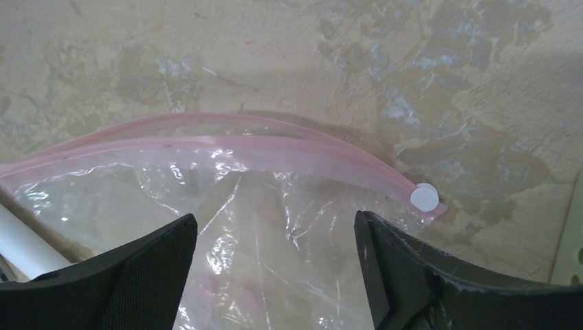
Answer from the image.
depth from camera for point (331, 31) Roughly 18 cm.
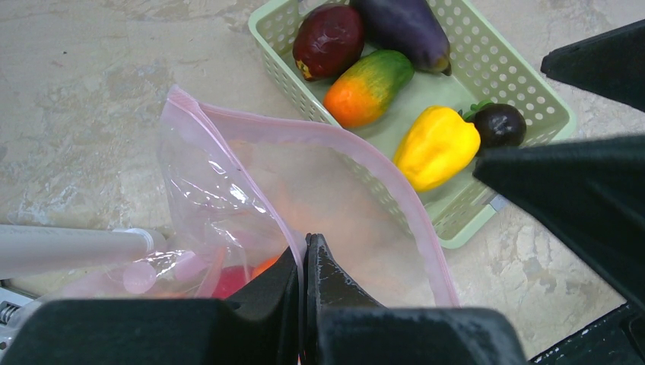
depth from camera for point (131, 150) Roughly 35 cm.
